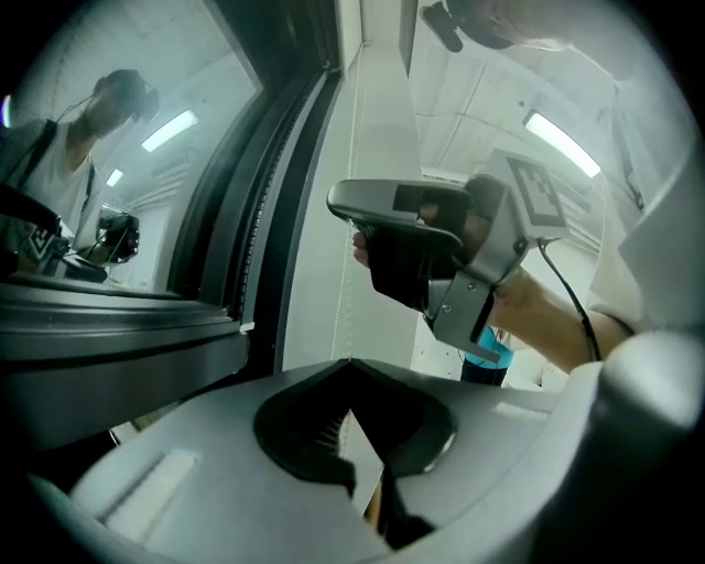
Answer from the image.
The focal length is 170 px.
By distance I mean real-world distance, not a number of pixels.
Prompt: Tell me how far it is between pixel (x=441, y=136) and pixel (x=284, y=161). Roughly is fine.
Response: 2.00 m

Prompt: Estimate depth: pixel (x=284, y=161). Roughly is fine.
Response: 0.25 m

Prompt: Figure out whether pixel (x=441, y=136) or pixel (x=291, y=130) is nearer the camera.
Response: pixel (x=291, y=130)

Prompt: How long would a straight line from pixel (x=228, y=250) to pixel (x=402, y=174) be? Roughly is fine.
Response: 0.35 m

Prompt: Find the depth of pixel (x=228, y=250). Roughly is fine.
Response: 0.22 m

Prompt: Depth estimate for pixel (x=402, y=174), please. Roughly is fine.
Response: 0.30 m

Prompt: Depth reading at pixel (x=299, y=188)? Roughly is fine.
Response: 0.28 m

